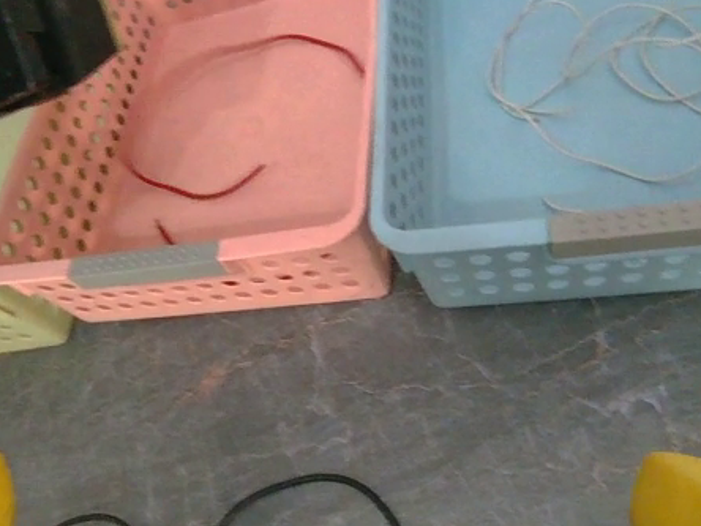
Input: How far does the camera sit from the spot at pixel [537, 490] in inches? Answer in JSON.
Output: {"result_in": 10.2}
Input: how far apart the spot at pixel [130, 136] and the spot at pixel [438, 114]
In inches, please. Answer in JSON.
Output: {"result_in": 8.7}
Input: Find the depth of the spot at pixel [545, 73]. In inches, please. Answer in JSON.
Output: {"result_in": 14.0}
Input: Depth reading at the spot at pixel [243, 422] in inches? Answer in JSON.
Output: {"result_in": 12.4}
